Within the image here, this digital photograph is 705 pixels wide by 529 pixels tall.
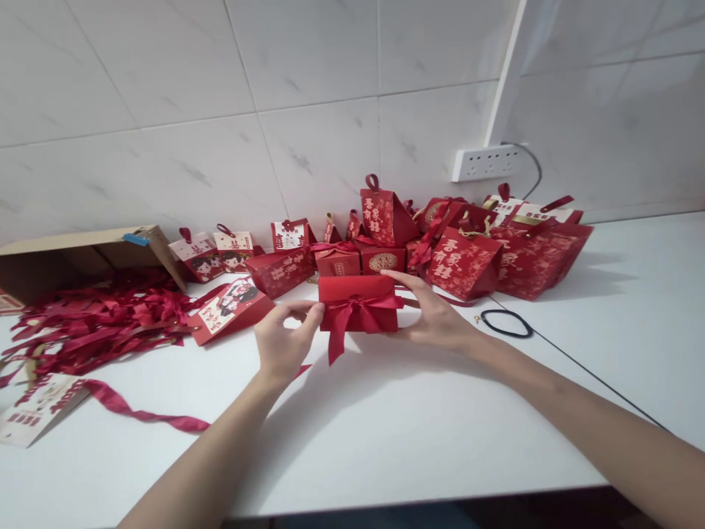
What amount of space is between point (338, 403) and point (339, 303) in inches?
6.06

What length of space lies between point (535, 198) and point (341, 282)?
0.657m

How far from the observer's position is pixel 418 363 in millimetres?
320

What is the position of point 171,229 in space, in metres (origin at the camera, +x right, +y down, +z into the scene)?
(-0.464, -0.118, 0.537)

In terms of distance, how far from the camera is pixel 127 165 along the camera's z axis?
0.444m

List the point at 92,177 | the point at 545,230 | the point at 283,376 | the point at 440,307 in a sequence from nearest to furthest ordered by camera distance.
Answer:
the point at 283,376
the point at 440,307
the point at 545,230
the point at 92,177

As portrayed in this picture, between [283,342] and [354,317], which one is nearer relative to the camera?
[283,342]

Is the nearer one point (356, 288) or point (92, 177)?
point (356, 288)

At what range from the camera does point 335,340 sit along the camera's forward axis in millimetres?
264

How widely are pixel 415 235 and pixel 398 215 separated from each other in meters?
0.078

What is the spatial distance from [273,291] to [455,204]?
411mm

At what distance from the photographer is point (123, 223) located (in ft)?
1.674

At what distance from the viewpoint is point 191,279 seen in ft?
1.757

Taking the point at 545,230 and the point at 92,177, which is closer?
the point at 545,230

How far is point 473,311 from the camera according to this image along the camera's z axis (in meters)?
0.413

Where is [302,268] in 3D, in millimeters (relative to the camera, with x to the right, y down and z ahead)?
(-118, 12, 519)

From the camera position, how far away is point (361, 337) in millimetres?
364

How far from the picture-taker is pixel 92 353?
33.0 centimetres

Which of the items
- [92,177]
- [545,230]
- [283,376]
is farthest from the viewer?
[92,177]

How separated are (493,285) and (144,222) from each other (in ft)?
2.590

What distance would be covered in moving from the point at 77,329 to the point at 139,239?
24.0 cm

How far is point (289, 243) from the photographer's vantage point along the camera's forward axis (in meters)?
0.570

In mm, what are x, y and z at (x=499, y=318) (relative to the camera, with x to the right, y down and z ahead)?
(226, 112, 393)
